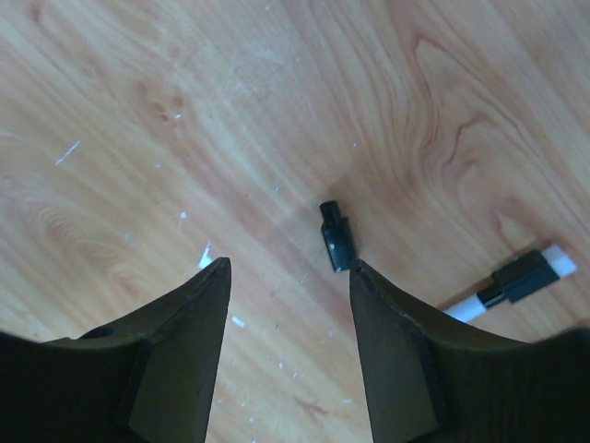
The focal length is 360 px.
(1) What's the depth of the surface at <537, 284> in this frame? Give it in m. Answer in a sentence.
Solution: In camera coordinates, the surface at <537, 284> has a depth of 0.156m.
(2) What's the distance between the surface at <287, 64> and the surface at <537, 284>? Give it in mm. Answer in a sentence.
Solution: Between the surface at <287, 64> and the surface at <537, 284>, the distance is 147mm.
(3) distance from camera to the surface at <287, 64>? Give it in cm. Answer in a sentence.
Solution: The distance between the lens and the surface at <287, 64> is 15.5cm.
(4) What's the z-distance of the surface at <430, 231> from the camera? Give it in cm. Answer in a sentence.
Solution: In this image, the depth of the surface at <430, 231> is roughly 17.0cm.
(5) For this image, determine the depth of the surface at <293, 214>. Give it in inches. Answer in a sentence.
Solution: Relative to the camera, the surface at <293, 214> sits at a depth of 7.1in.
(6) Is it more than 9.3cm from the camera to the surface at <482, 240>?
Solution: yes
